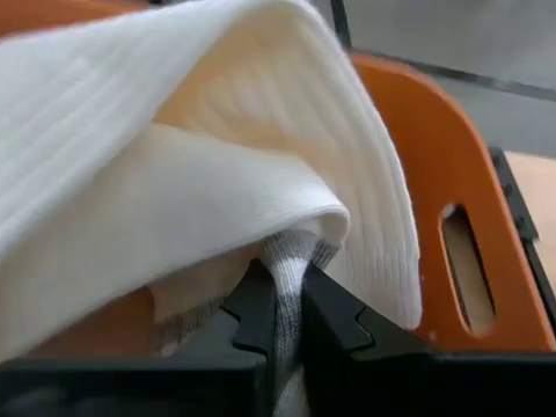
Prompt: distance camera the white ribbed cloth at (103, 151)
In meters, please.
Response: 0.088 meters

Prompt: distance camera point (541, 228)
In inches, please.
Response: 9.5 inches

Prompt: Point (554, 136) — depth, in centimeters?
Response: 184.0 centimeters

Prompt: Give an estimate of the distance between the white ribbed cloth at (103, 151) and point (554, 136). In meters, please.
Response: 2.219 meters

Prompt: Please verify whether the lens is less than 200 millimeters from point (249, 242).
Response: yes

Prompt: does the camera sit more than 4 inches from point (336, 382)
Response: no

